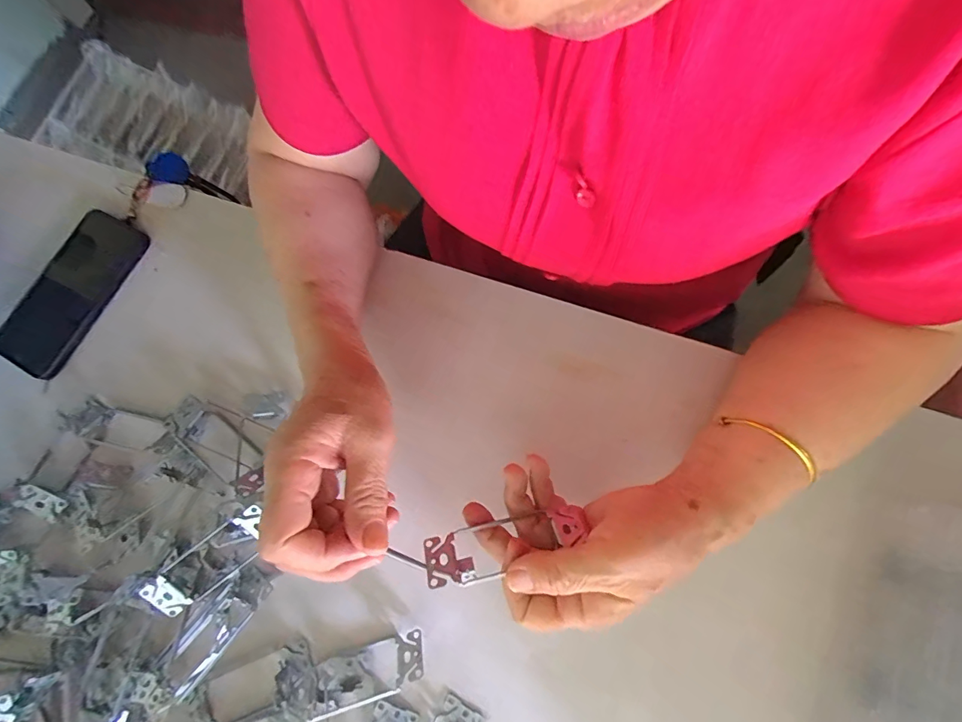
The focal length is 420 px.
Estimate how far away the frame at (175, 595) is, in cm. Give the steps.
Endpoints: (142, 600), (261, 510)
Actual size ≈ 12.0 cm
Size in the image = sqrt((261 - 142)^2 + (600 - 510)^2) = 149 px
Depth = focal length * actual size / size in the image = 420 * 12.0 / 149 = 33.8 cm
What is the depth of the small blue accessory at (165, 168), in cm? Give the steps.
Endpoints: (145, 168), (189, 168)
Actual size ≈ 5.0 cm
Size in the image = 189 - 145 = 44 px
Depth = focal length * actual size / size in the image = 420 * 5.0 / 44 = 47.7 cm
